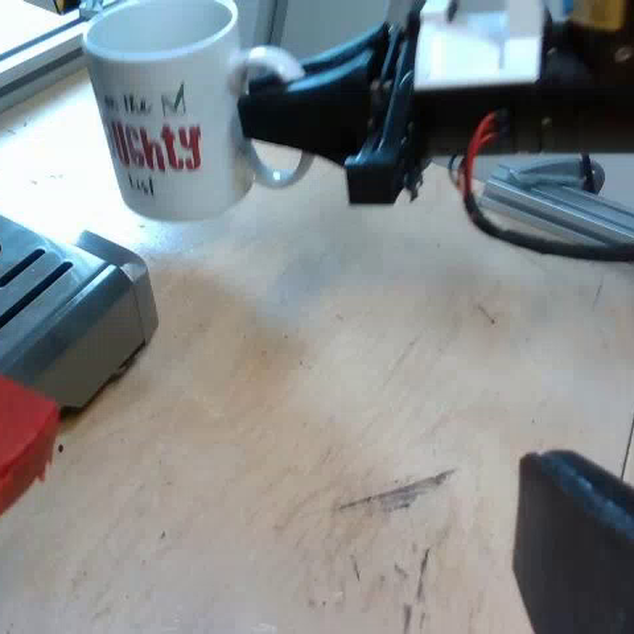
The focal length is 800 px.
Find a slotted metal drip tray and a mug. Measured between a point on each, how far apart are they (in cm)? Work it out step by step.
Slotted metal drip tray: at (53, 316), depth ~ 35.1 cm
Mug: at (168, 65), depth ~ 37.3 cm
Difference across the image ~ 12.7 cm
Depth difference = 37.3 - 35.1 = 2.2 cm
Distance = sqrt(difference across the image**2 + depth difference**2) = sqrt(12.7**2 + 2.2**2) = 12.9 cm
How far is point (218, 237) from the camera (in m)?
0.508
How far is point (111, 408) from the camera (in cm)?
39.3
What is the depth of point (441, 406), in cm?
42.5
